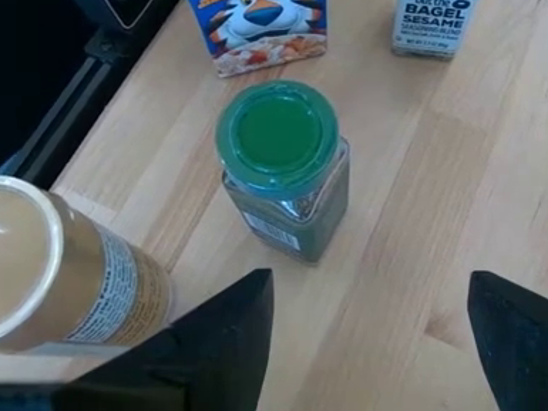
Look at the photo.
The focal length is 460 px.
Measure the straight-line distance from point (x=543, y=245) to point (x=291, y=50).
Options: 33 cm | 19 cm
Answer: 19 cm
Find the distance between point (x=288, y=349) and point (x=345, y=384).
Options: 3 cm | 2 cm
Answer: 3 cm
what is distance of point (x=543, y=245) to the camera
Options: 39 cm | 9 cm | 24 cm | 15 cm
Answer: 24 cm
How far do you reckon point (x=10, y=19) is from point (x=47, y=238)?
Options: 28 cm | 18 cm
Answer: 28 cm
Range to point (x=363, y=324)?
Options: 8 cm | 24 cm | 14 cm
Answer: 24 cm
